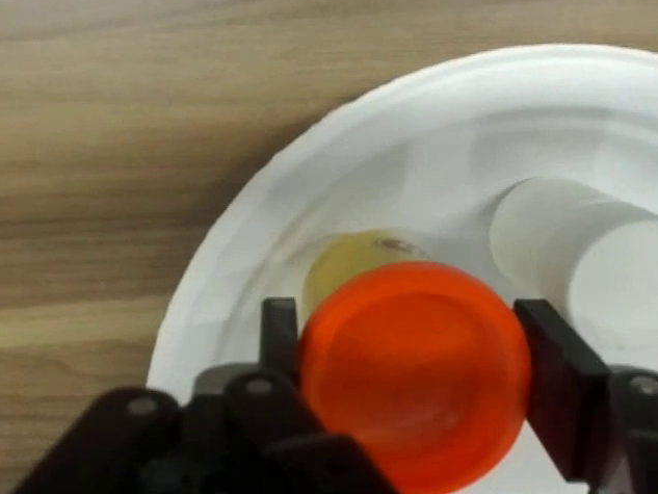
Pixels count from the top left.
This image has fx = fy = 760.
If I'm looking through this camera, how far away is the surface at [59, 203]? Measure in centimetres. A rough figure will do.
The distance between the lens and the surface at [59, 203] is 21 cm.
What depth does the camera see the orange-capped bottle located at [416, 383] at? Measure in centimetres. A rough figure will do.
Relative to the camera, the orange-capped bottle located at [416, 383] sits at a depth of 16 cm.
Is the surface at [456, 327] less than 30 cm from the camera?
Yep.
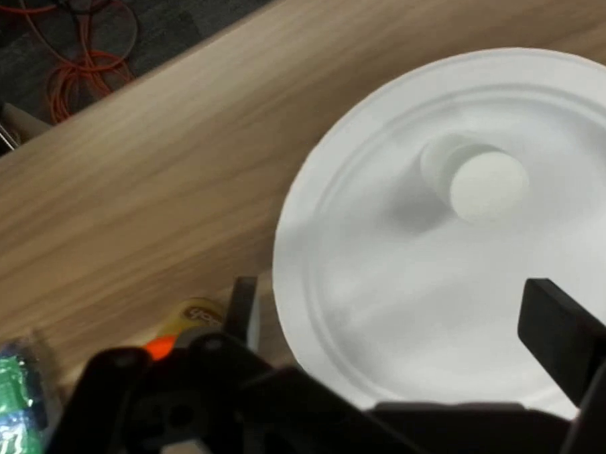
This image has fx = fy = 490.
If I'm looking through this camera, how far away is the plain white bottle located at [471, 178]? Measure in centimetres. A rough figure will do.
The distance between the lens and the plain white bottle located at [471, 178] is 20 cm.
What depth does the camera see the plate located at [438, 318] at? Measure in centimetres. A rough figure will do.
Relative to the camera, the plate located at [438, 318] sits at a depth of 28 cm.
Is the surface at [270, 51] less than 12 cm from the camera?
Nope.
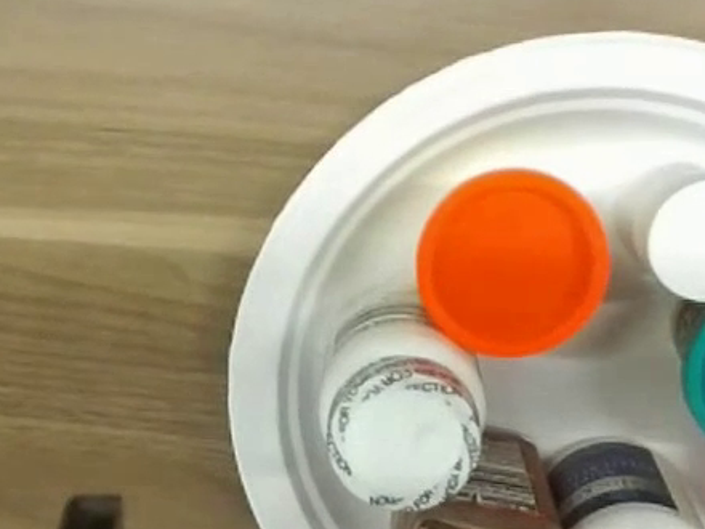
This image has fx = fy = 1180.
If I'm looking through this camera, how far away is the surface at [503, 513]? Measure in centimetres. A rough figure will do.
The distance between the lens and the surface at [503, 513] is 32 cm.
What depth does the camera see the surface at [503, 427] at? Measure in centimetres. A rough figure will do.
Relative to the camera, the surface at [503, 427] sits at a depth of 39 cm.
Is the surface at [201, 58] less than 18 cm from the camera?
Nope.
